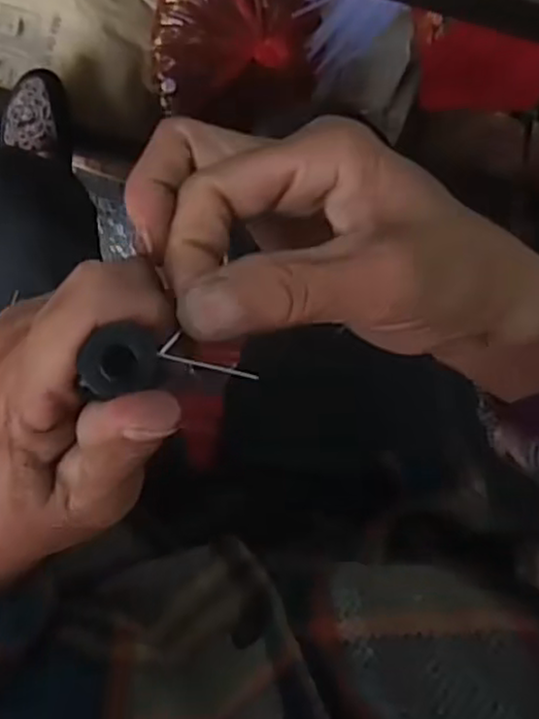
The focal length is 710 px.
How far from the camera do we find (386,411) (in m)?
0.47

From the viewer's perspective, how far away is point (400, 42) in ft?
3.28

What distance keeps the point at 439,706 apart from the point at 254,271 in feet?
0.50

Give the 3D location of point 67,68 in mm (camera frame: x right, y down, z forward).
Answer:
(-276, -399, 913)

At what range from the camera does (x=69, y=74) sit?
3.010 ft

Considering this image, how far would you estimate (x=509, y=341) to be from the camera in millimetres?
225

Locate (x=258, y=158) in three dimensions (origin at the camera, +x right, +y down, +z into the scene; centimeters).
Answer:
(-0.3, -5.5, 18.9)

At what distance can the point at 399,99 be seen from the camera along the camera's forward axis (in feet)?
3.60

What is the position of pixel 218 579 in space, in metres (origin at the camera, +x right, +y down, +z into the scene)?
(-0.023, 0.089, 0.305)

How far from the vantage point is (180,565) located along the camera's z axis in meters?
0.32

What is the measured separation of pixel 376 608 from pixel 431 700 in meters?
0.04

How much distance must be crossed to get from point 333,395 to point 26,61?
0.71 meters

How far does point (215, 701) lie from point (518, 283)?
16.5 cm

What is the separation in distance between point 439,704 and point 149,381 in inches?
5.69

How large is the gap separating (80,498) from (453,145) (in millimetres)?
971

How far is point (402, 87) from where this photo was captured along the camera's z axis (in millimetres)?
1082

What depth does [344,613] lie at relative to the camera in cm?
27.4

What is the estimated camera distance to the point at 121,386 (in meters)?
0.17
